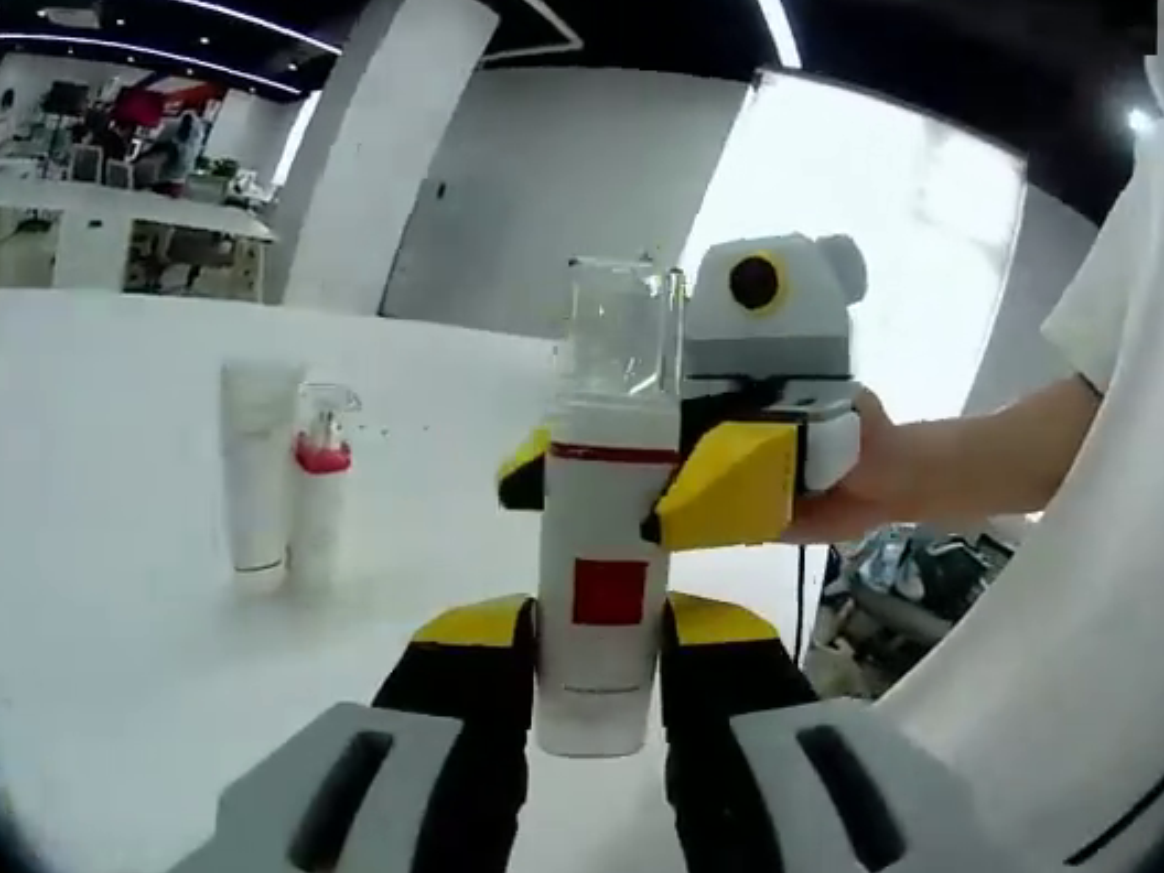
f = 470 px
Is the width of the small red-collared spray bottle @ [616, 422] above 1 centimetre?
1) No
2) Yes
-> 2
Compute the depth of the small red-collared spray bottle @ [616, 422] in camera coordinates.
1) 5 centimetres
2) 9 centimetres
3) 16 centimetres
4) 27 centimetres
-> 2
